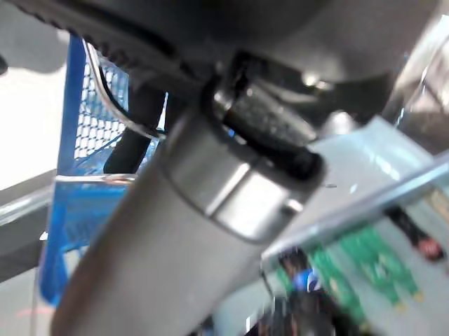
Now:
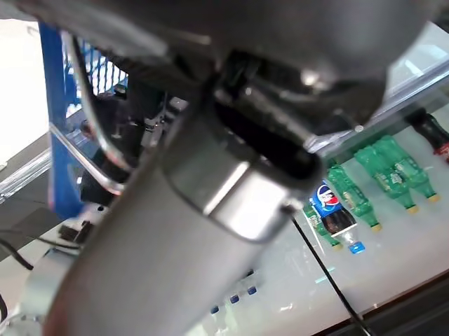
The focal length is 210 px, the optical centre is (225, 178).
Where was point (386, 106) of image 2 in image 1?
[370, 202]
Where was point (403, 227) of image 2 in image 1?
[390, 325]
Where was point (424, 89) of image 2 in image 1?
[402, 191]
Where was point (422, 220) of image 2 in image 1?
[408, 319]
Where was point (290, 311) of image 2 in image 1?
out of view
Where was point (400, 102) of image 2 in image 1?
[382, 200]
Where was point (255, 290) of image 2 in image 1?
out of view
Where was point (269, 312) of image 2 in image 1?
out of view
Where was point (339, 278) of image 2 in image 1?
out of view
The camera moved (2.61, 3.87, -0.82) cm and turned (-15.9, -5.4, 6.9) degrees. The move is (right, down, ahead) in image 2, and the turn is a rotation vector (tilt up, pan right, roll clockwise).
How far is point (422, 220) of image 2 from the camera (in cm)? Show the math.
In image 1: (408, 319)
Lens distortion: too large to triangulate
Depth by eye ≈ 58.7 cm
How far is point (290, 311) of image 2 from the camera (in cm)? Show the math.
In image 1: out of view, so can't triangulate
Depth by eye ≈ 64.6 cm
